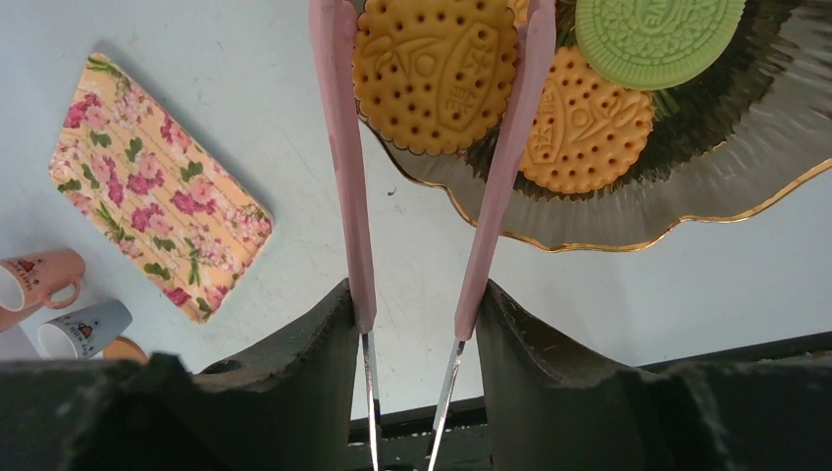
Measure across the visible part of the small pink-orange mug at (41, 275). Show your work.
Physical size ≈ 7.3 cm
Edge pixels: (40, 252), (44, 305)
Apparent size = sqrt((44 - 40)^2 + (305 - 252)^2) = 53 px
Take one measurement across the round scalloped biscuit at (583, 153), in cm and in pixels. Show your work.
Physical size ≈ 3.7 cm
Edge pixels: (571, 192), (606, 81)
Apparent size = sqrt((606 - 571)^2 + (192 - 81)^2) = 116 px
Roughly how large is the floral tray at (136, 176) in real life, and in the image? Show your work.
Physical size ≈ 29.4 cm
Edge pixels: (70, 109), (240, 276)
Apparent size = sqrt((240 - 70)^2 + (276 - 109)^2) = 238 px
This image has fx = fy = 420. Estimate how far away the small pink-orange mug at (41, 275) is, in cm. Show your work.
Distance from the camera = focal length * physical size / apparent size = 420 * 7.3 / 53 = 57.8 cm
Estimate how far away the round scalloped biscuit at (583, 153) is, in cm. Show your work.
Distance from the camera = focal length * physical size / apparent size = 420 * 3.7 / 116 = 13.4 cm
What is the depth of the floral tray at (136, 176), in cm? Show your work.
Distance from the camera = focal length * physical size / apparent size = 420 * 29.4 / 238 = 51.9 cm
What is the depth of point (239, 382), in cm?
6.3
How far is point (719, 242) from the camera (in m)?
0.36
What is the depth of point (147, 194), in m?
0.53
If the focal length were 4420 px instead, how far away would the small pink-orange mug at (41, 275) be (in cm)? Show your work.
Distance from the camera = focal length * physical size / apparent size = 4420 * 7.3 / 53 = 608.8 cm
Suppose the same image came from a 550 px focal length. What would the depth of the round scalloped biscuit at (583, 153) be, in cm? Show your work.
Distance from the camera = focal length * physical size / apparent size = 550 * 3.7 / 116 = 17.5 cm
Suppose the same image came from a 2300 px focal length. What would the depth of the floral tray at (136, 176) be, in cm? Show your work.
Distance from the camera = focal length * physical size / apparent size = 2300 * 29.4 / 238 = 284.1 cm
